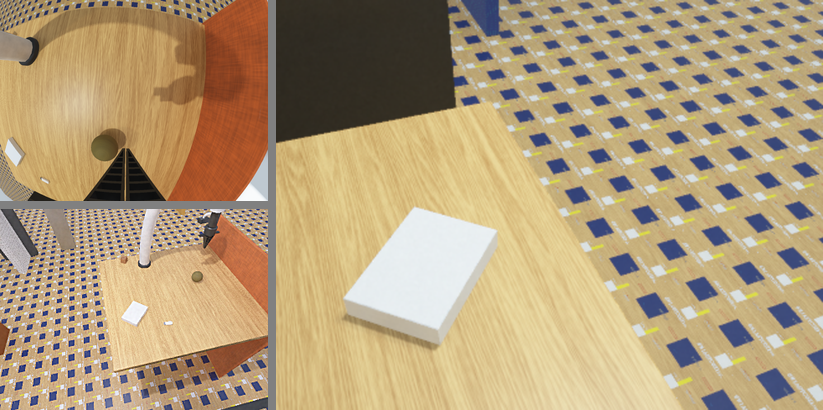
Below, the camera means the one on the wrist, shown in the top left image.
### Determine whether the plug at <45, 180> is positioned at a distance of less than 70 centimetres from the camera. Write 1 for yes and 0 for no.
1

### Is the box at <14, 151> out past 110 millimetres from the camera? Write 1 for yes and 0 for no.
1

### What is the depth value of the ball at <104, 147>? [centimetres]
approx. 23.2 centimetres

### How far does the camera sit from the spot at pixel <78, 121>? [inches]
approx. 11.1 inches

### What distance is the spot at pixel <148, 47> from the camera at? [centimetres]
approx. 26.2 centimetres

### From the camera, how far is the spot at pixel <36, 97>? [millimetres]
approx. 262 millimetres

